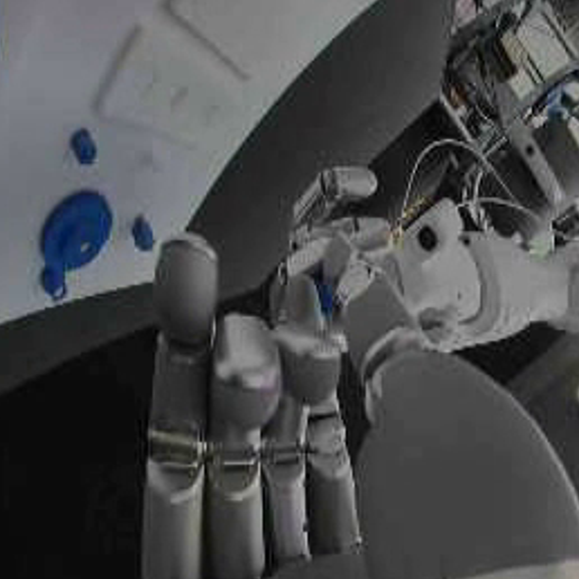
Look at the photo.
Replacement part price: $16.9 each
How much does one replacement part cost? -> $16.9
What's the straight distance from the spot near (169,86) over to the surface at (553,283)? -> 402 millimeters
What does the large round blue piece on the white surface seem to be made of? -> It seems to be made of plastic.
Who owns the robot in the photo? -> The photo doesn't show that.
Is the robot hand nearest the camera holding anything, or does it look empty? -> It's hard to tell from this view.
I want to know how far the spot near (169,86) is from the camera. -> 200 millimeters
